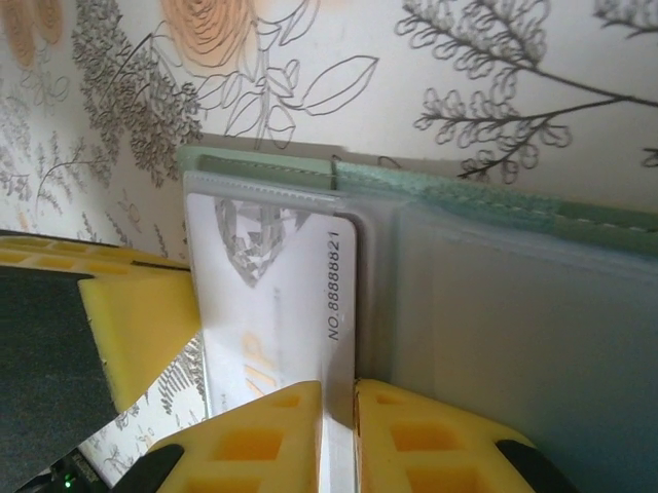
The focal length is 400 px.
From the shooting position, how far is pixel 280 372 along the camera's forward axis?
3.99 inches

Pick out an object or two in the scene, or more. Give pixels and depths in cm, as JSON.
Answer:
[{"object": "whitish credit card", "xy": [279, 298], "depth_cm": 9.5}]

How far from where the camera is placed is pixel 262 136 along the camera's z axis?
0.325 feet

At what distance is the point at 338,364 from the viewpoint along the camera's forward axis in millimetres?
88

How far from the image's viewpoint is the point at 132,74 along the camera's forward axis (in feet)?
0.429

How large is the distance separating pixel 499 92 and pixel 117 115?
13.5cm

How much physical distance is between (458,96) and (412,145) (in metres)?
0.012

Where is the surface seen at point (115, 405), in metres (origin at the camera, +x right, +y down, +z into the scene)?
(-0.054, 0.039, 0.098)

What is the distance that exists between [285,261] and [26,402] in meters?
0.067

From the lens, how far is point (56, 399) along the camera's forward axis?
0.092 m

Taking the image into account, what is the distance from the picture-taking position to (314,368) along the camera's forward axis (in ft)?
0.305

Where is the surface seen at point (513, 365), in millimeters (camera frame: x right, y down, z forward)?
(31, 20, 68)

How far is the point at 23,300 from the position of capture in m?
0.087

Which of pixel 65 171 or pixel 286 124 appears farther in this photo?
pixel 65 171

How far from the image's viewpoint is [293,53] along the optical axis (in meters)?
0.086

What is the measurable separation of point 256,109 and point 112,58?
0.247ft

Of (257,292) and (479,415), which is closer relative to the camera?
(479,415)
